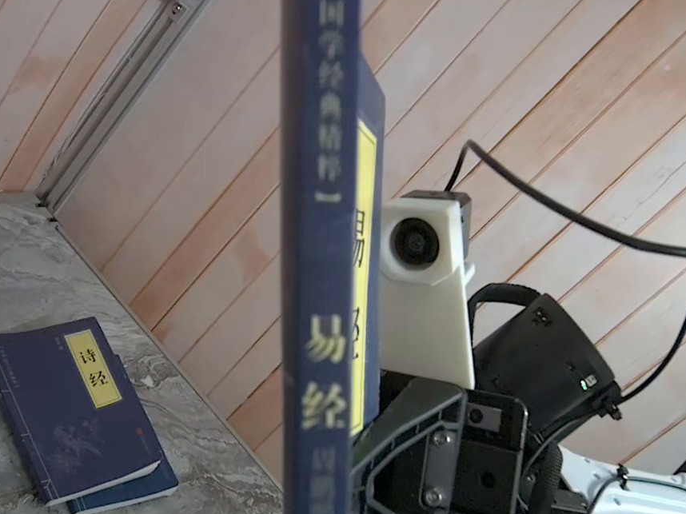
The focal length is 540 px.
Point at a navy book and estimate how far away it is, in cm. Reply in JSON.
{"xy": [79, 422], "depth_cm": 55.1}
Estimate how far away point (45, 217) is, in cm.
81.5
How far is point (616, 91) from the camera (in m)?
0.678
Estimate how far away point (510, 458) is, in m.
0.223
